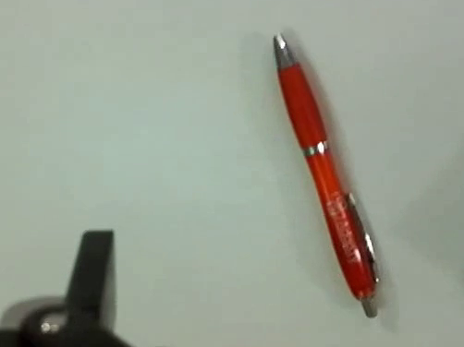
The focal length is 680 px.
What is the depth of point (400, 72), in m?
0.29
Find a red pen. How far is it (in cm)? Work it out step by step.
Location: (328, 178)
Endpoints: (281, 34), (376, 312)
Size in pixels = √((376 − 281)² + (312 − 34)²) = 294 px
Real size ≈ 14.0 cm
Distance = focal length × real size ÷ size in pixels = 680 × 14.0 ÷ 294 = 32.4 cm
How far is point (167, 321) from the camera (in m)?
0.38
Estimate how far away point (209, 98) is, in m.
0.33
